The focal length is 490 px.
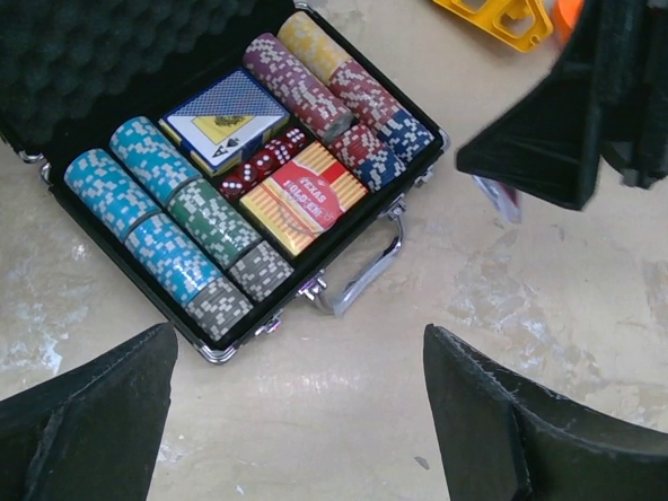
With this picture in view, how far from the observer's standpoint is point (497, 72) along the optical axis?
1.812 ft

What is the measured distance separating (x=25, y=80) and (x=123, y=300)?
17.0 centimetres

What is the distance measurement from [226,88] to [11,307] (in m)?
0.247

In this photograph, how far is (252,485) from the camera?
360 mm

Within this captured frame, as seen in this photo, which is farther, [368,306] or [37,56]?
[368,306]

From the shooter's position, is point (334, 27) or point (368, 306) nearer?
point (368, 306)

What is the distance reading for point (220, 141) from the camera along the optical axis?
407 millimetres

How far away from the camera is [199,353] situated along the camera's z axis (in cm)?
38.2

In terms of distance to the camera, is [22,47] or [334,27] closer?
[22,47]

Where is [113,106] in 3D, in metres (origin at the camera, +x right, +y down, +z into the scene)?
(-0.177, -0.115, 0.385)

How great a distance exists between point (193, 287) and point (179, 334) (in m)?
0.055

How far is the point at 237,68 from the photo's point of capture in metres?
0.435

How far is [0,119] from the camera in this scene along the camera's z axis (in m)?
0.317

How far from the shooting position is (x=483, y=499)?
0.096m

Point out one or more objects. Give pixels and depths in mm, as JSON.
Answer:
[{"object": "open briefcase", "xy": [88, 47], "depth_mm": 338}]

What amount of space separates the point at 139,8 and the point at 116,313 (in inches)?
8.98

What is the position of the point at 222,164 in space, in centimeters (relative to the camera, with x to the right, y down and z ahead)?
(-9.3, -7.2, 40.4)

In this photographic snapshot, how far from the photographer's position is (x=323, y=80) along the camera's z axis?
0.452 meters
